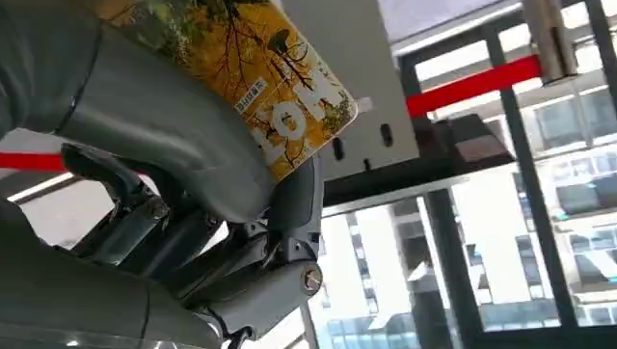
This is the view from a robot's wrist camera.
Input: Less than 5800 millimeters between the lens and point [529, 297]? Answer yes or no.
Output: yes
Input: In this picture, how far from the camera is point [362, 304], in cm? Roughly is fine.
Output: About 363 centimeters from the camera.
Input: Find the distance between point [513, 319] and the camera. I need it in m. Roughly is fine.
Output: Approximately 3.09 meters.
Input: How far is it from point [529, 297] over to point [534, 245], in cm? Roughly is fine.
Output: Approximately 38 centimeters.
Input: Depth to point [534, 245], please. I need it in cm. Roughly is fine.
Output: The depth is 308 centimeters.
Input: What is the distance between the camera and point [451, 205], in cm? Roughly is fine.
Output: About 330 centimeters from the camera.
